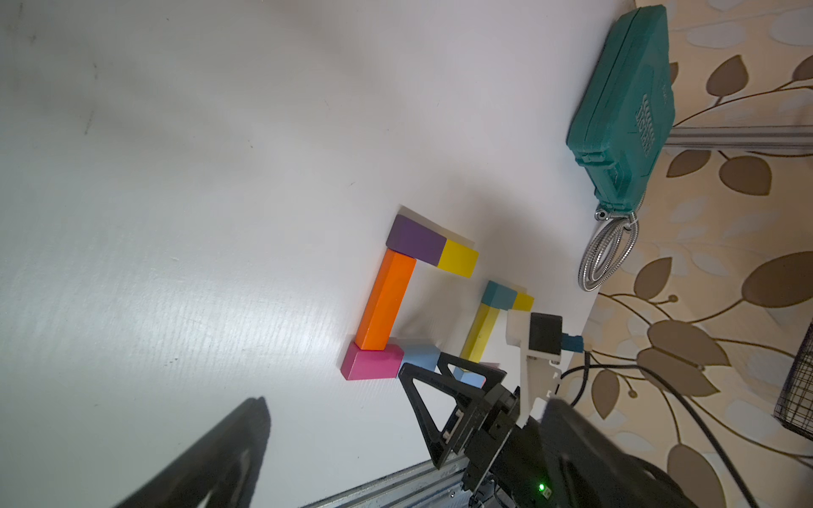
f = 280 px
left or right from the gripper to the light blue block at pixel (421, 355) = right
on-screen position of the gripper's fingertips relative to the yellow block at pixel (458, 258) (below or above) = below
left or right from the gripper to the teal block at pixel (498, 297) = right
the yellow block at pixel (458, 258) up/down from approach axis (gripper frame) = down: 0.053 meters
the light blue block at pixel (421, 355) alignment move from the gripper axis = right: 0.019 meters and down: 0.159 meters
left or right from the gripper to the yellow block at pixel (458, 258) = right
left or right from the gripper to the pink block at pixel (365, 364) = left
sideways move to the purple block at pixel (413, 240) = right: 0.007 meters
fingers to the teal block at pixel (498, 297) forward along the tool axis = 0.250 meters
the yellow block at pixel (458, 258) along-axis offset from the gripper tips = 0.206 meters
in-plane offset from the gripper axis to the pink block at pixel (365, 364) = left: 0.037 meters and down: 0.117 meters
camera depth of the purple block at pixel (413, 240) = 0.259 meters
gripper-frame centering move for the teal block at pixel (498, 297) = right: 0.123 meters and down: 0.131 meters
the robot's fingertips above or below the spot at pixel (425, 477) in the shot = above
